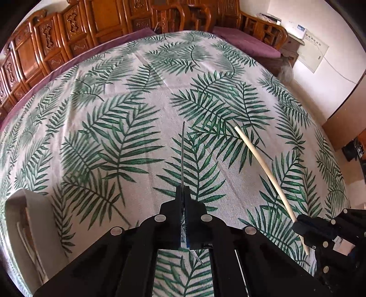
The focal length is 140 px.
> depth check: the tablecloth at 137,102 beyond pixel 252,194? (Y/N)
Y.
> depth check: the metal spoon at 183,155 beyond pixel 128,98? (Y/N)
N.
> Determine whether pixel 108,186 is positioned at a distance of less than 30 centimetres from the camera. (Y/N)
Y.
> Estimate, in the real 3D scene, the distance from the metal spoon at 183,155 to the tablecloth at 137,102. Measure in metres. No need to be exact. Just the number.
0.12
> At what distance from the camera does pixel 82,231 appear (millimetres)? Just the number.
127
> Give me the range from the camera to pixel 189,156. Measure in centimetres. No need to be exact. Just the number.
18
